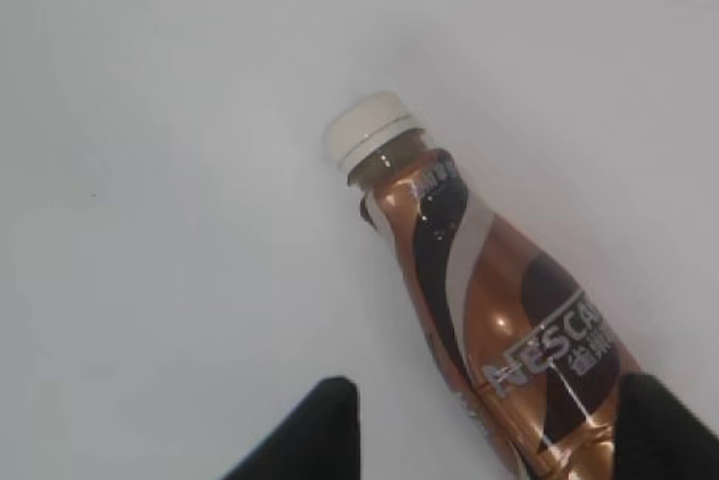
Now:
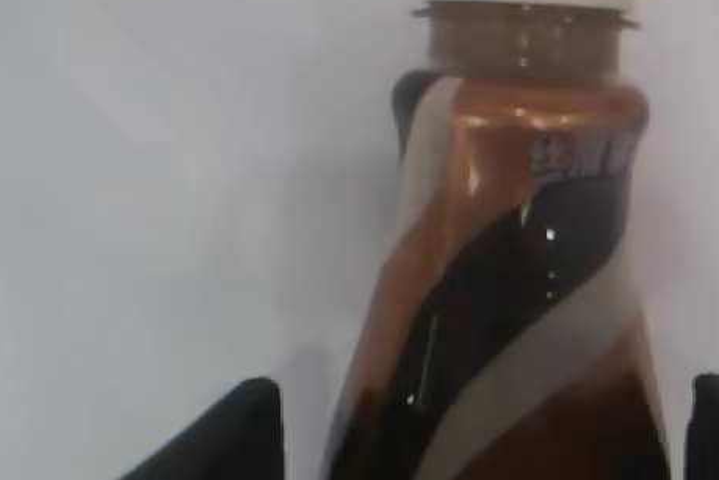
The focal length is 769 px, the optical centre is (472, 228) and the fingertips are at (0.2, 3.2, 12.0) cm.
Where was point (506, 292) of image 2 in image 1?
[437, 240]
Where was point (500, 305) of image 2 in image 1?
[438, 246]
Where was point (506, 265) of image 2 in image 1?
[430, 233]
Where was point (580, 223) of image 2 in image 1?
[446, 202]
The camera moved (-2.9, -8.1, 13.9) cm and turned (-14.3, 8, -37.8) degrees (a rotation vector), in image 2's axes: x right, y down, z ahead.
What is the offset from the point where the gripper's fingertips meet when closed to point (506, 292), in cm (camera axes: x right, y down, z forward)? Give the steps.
Same point in image 1: (437, 240)
Lens distortion: small
Corrected for the turn = (437, 240) rotated by (14.3, -8, 37.8) degrees = (396, -4)
Disparity in y = -4 − 292 = -296 px
Pixels from centre = -4 − 228 = -232 px
Depth = (focal length × move down − pixels from centre × move ahead) / disparity = (769 × (-8.1) − (-232) × 13.9) / (-296) = (-6228.9 − (-3224.8)) / (-296) = -3004.1 / (-296) = 10.1 cm
Right of the camera = (x − centre x) × depth / focal length = (506 − 472) × 10.1 / 769 = 0.4 cm
Down from the camera = (y − centre y) × depth / focal length = (292 − 228) × 10.1 / 769 = 0.8 cm
From the fingertips = (right, down, depth) − fingertips = (0.4, 0.8, 10.1) − (0.2, 3.2, 12.0) = (0.2, -2.4, -1.9) cm
If I closed now, would that point be between the fingertips? no
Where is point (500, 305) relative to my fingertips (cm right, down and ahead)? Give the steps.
Same point in image 1: (438, 246)
Lens distortion: small
Corrected for the turn = (438, 246) rotated by (14.3, -8, 37.8) degrees = (393, 2)
Disparity in y = 2 − 305 = -303 px
Pixels from centre = 2 − 228 = -226 px
Depth = (focal length × move down − pixels from centre × move ahead) / disparity = (769 × (-8.1) − (-226) × 13.9) / (-303) = (-6228.9 − (-3141.4)) / (-303) = -3087.5 / (-303) = 10.2 cm
Right of the camera = (x − centre x) × depth / focal length = (500 − 472) × 10.2 / 769 = 0.4 cm
Down from the camera = (y − centre y) × depth / focal length = (305 − 228) × 10.2 / 769 = 1.0 cm
From the fingertips = (right, down, depth) − fingertips = (0.4, 1.0, 10.2) − (0.2, 3.2, 12.0) = (0.2, -2.2, -1.8) cm
If I closed now, would that point be between the fingertips? no
